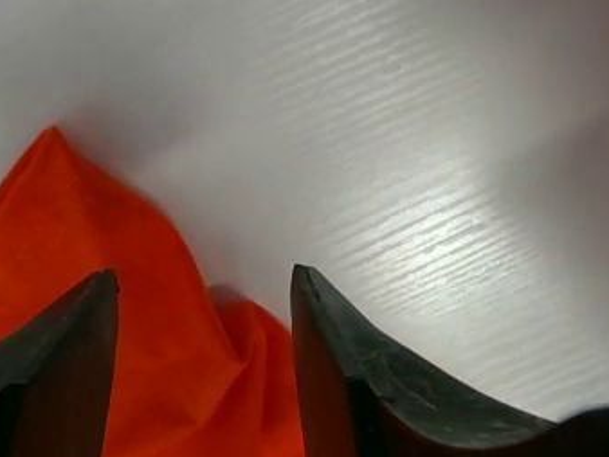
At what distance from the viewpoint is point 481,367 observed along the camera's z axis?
0.23m

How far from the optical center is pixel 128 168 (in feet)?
0.64

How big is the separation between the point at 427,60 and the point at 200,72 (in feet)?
0.20

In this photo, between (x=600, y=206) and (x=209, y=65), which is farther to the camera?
(x=600, y=206)

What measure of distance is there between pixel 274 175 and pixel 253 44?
0.04 metres

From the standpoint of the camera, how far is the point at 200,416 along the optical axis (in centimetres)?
21.8

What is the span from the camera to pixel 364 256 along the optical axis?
0.21 metres

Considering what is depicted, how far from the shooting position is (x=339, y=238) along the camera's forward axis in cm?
21.1

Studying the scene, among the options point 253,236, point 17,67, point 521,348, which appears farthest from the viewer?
point 521,348

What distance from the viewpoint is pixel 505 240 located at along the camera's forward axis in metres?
0.22

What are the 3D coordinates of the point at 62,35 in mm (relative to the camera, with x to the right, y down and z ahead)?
(-63, -51, 179)

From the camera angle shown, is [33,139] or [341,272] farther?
[341,272]

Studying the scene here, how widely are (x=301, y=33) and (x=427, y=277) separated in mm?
83

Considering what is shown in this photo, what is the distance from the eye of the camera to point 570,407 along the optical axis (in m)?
0.25

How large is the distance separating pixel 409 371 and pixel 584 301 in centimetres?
15.5

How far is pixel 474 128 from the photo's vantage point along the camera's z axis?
20.4 cm

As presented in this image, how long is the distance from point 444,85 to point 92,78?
0.313ft

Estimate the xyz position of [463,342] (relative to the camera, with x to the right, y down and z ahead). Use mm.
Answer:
(49, 35, 231)

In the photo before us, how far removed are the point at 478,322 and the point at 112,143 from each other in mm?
124

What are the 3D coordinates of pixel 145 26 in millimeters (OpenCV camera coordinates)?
(-42, -53, 181)

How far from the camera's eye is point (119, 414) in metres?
0.22

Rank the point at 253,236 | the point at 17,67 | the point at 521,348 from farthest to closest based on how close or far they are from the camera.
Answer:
1. the point at 521,348
2. the point at 253,236
3. the point at 17,67

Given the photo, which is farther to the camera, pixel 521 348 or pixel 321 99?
pixel 521 348
